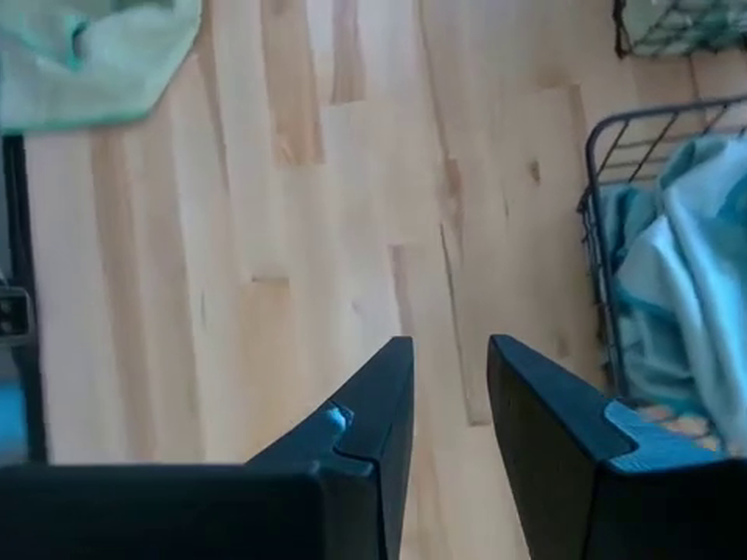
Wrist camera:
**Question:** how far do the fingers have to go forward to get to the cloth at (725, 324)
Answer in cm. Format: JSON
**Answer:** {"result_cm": 15.7}

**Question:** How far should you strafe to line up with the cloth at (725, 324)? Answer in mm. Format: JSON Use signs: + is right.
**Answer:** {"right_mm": 162}

